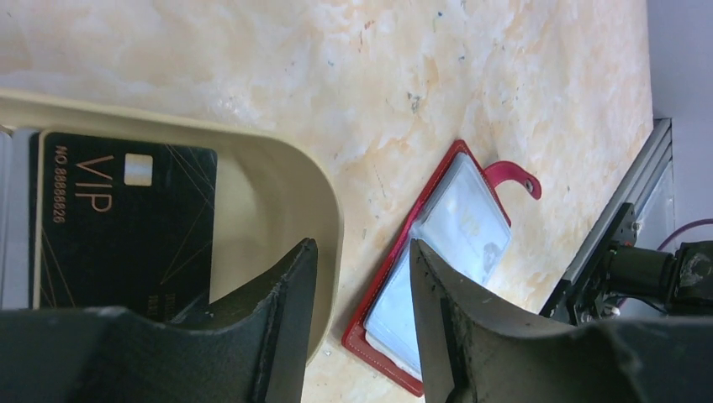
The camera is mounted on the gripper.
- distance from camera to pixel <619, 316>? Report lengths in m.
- 0.465 metres
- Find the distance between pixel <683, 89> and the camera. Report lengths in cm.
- 55.7 centimetres
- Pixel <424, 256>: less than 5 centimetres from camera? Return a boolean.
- False
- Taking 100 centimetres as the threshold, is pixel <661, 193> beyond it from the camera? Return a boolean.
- False
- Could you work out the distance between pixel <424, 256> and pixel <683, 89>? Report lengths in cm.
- 67.2 centimetres
